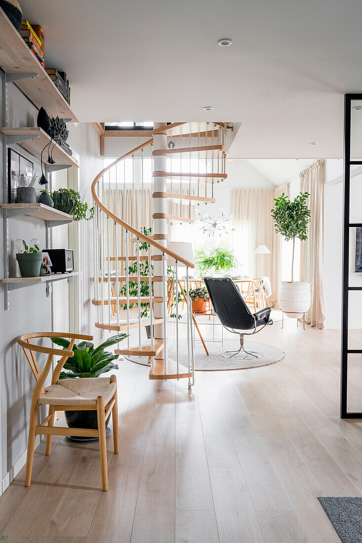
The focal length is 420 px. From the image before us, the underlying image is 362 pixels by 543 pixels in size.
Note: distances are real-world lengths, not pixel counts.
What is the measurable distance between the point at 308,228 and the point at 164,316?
4.68 meters

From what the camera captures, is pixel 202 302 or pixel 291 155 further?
pixel 202 302

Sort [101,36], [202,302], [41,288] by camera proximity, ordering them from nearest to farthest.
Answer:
[101,36] < [41,288] < [202,302]

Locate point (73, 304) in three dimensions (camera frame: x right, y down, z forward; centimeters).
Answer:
(-106, 33, 416)

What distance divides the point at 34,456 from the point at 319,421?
2.00 meters

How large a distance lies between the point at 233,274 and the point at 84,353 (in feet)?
22.2

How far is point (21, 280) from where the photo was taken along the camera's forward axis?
7.10ft

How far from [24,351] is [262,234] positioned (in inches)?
342

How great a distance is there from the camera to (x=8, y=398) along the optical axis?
2.29 m

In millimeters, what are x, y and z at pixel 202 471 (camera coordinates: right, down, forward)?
(121, 1138, 2395)

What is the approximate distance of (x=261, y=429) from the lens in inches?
116

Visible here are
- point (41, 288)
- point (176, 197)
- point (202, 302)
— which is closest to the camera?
point (41, 288)

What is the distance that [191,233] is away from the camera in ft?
34.2

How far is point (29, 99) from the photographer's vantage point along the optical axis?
2.63 metres

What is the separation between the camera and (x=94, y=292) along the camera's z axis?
16.4 feet

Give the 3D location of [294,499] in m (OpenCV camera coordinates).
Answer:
(0.57, 1.14, 2.10)

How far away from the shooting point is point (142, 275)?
5.46 metres

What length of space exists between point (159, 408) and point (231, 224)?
7506mm

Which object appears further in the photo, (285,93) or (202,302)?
(202,302)

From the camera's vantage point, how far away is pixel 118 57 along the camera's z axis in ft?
8.43

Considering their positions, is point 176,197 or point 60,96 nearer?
point 60,96

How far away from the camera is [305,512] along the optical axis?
1.99m

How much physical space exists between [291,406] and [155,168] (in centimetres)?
270
